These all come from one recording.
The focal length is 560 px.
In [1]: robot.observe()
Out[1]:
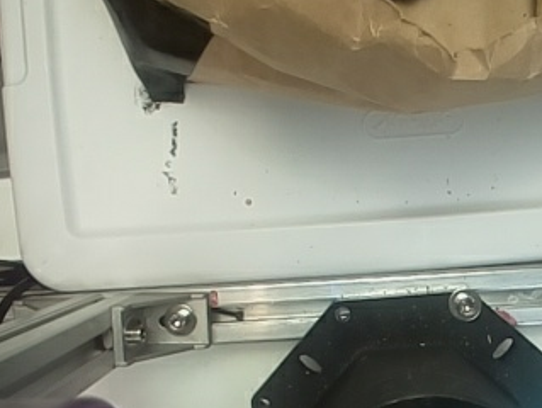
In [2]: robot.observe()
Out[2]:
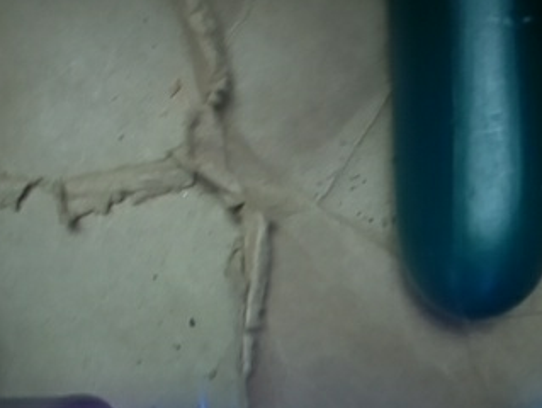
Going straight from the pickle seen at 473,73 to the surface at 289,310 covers 4.6 cm.
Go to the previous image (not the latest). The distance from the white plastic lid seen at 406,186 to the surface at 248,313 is 10.0 cm.
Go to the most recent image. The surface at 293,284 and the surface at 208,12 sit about 4.8 cm from each other.
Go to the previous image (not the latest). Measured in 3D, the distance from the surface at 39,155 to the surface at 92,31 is 6.6 cm.
